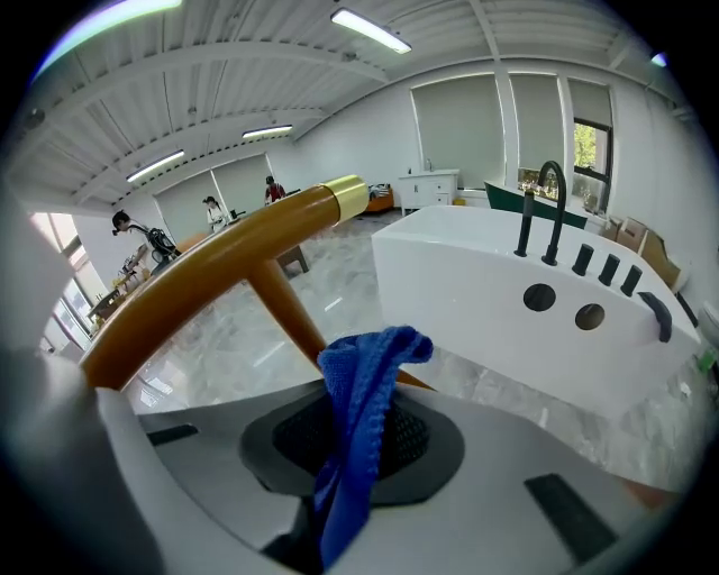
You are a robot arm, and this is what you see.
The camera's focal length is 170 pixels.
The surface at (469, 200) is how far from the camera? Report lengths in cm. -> approx. 258.5 cm
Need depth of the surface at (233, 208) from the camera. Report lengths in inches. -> approx. 150.4 in
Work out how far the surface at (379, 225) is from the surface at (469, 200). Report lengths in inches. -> approx. 70.8 in
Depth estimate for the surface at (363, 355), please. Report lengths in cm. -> approx. 8.3 cm
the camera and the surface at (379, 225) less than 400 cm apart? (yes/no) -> yes
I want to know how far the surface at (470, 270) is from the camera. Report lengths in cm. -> approx. 53.2 cm
